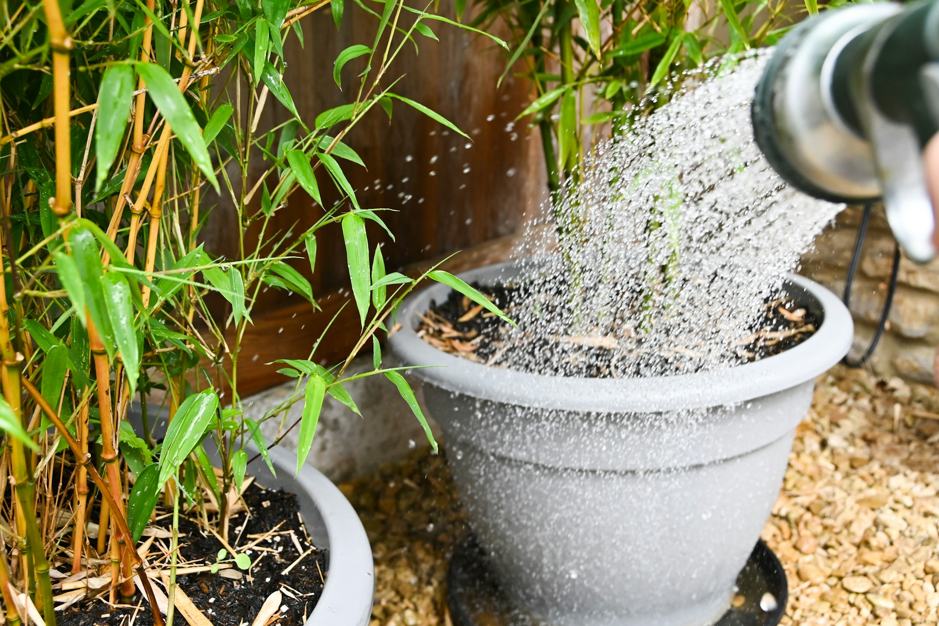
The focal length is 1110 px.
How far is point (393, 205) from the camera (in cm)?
136.1
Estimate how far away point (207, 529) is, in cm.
90.7
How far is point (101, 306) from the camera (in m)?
0.652
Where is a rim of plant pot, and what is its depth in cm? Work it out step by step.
Location: (625, 389)
Endpoints: (404, 362), (839, 359)
Apparent size = sqrt((839 - 404)^2 + (362 - 359)^2) = 435 px
True size ≈ 38.0 cm
Distance = focal length * true size / apparent size = 1110 * 38.0 / 435 = 97.0 cm
